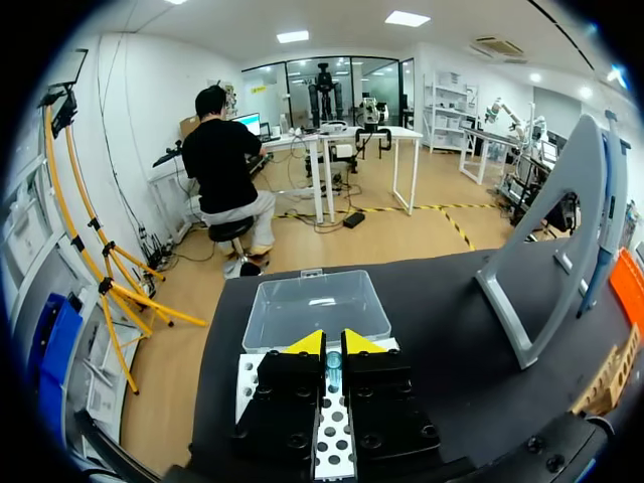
> How far is the white perforated tip tray at pixel [330, 433] from point [204, 315]? Give it in m. Number only.
1.357
> How far is point [166, 305] from point [398, 94]? Give it in m. Number only.
6.148
> How far is point [201, 372] from point [449, 260]? Give it in m. Number only.
0.391
> How far is point [261, 193] from point [337, 425]? Give it in m. Number only.
1.458
